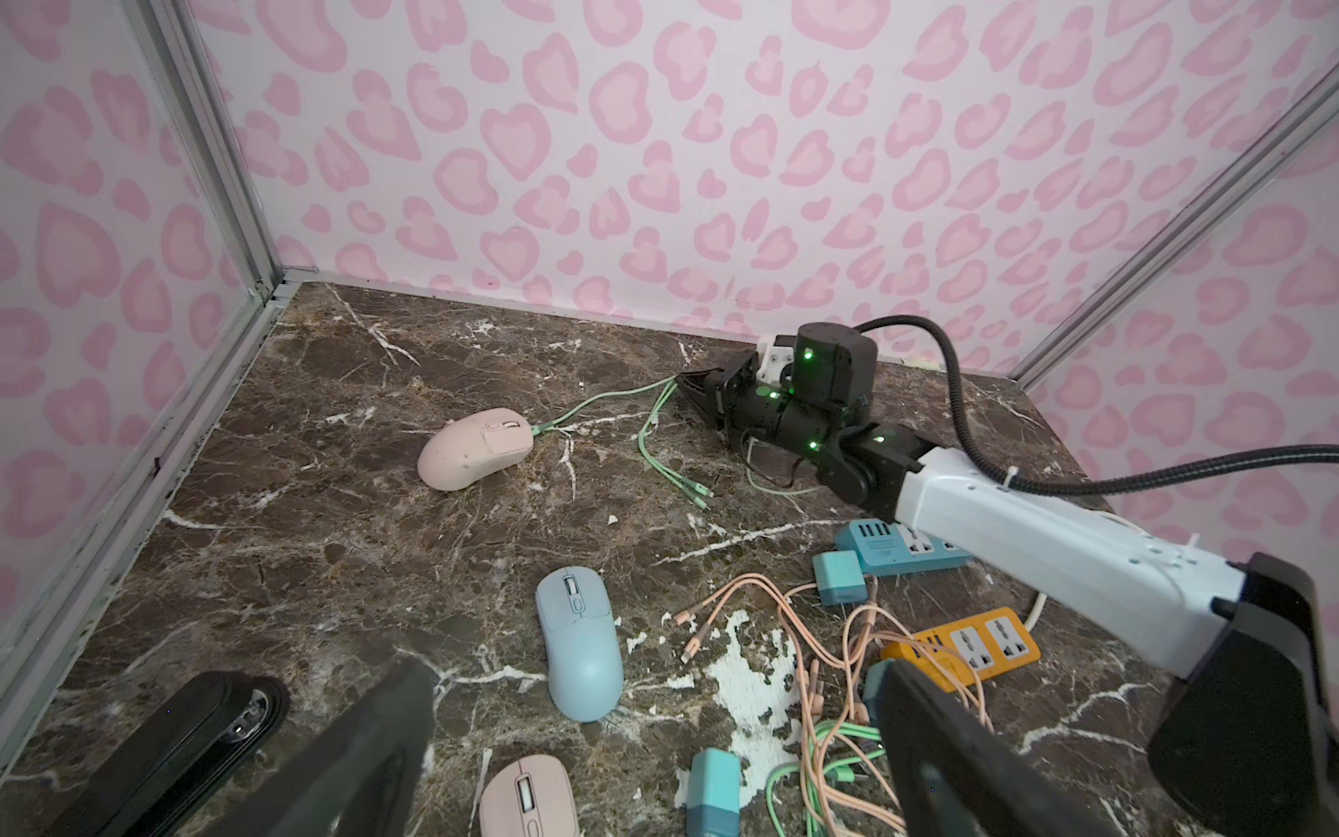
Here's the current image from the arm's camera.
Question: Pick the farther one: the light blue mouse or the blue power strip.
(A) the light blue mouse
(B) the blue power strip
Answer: B

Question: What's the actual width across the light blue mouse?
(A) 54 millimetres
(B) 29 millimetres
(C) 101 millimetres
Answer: A

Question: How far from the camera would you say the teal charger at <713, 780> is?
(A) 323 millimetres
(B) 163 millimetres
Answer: A

